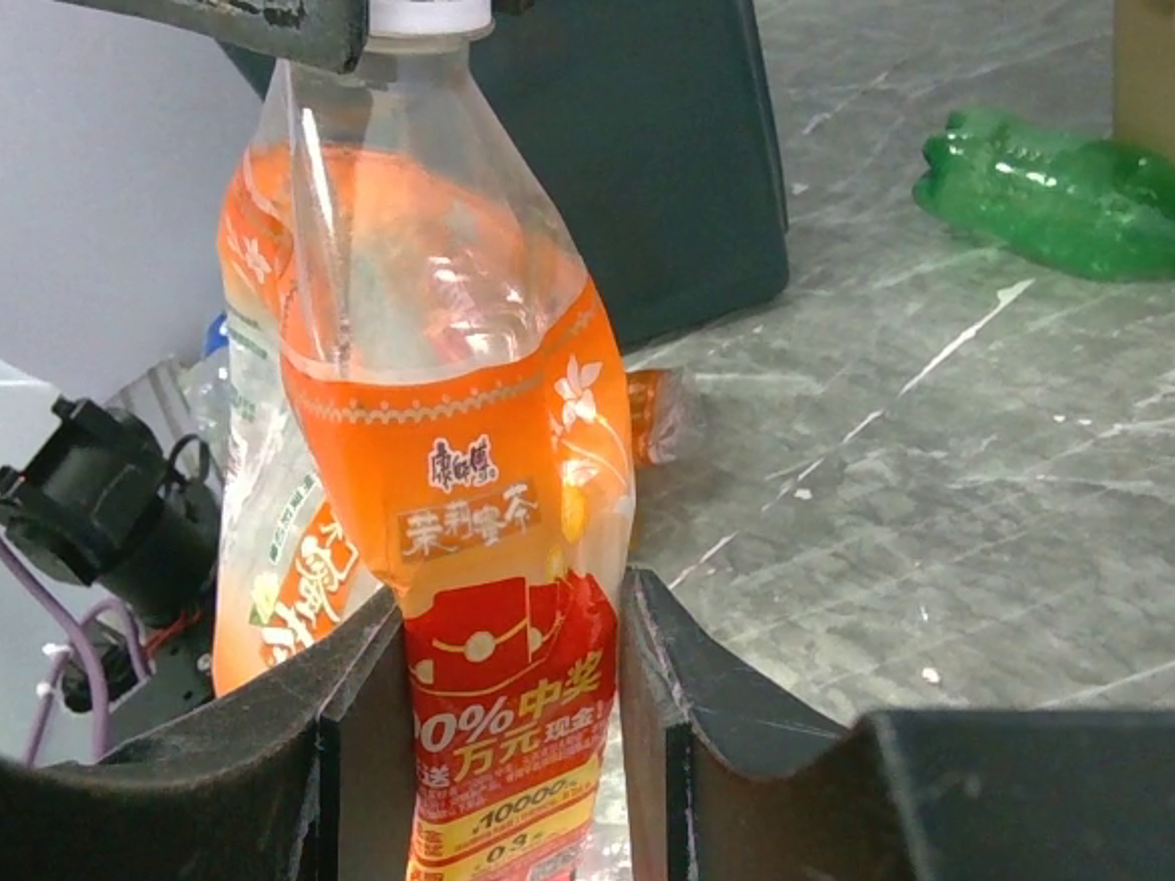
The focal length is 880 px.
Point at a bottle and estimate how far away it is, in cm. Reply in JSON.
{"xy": [1089, 202], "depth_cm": 42.4}
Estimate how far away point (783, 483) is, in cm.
44.3
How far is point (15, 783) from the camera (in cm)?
4.1
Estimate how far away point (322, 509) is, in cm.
17.5
